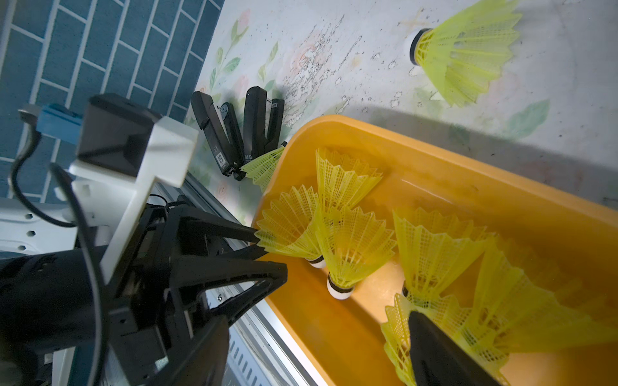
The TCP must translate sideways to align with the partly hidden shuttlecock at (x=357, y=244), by 4 cm right.
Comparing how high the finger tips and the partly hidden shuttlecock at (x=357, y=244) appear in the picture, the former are lower.
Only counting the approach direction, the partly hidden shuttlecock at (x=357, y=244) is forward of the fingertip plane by 8 cm.
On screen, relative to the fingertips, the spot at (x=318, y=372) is lower.
